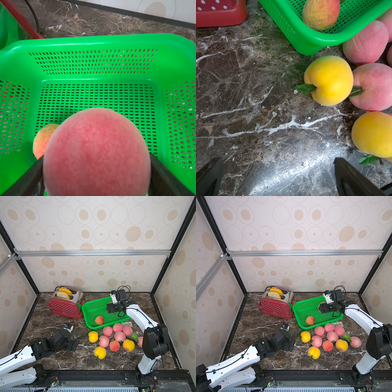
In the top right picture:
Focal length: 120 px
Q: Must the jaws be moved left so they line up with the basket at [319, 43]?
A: nope
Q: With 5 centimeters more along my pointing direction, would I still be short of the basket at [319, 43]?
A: yep
